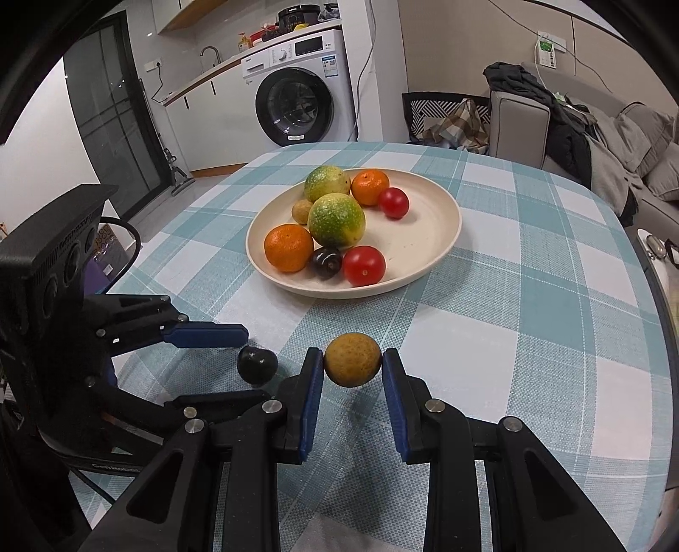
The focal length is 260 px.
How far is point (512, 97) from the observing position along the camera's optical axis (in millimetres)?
540

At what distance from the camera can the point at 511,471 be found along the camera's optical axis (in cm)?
4.8

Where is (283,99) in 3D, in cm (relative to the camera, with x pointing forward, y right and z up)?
(111.0, -38.0, 107.9)

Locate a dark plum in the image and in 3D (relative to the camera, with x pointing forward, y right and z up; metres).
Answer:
(256, 365), at (0.145, -0.058, -0.043)

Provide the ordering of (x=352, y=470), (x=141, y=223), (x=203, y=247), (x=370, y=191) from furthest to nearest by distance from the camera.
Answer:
(x=141, y=223) > (x=203, y=247) > (x=370, y=191) > (x=352, y=470)

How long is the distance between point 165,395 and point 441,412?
0.199m

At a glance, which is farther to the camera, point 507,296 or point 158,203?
point 158,203

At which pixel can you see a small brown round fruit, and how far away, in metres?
(352, 360), 0.115 metres

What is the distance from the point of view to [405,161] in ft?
1.175

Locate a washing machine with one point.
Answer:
[304,89]

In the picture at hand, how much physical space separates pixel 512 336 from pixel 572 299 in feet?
0.259

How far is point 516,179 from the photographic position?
0.974ft

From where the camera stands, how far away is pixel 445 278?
19.5 cm

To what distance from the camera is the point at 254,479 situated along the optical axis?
1.93 inches

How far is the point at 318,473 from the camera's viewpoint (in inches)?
4.61

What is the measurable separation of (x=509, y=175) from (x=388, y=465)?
0.391m

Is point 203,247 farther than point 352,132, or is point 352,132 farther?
point 352,132

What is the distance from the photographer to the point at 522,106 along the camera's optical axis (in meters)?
0.529

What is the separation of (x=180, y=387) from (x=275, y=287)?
0.116m

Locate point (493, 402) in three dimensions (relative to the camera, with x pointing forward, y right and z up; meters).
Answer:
(0.128, 0.084, -0.064)

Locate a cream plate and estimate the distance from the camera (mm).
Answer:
[429,238], 223 mm
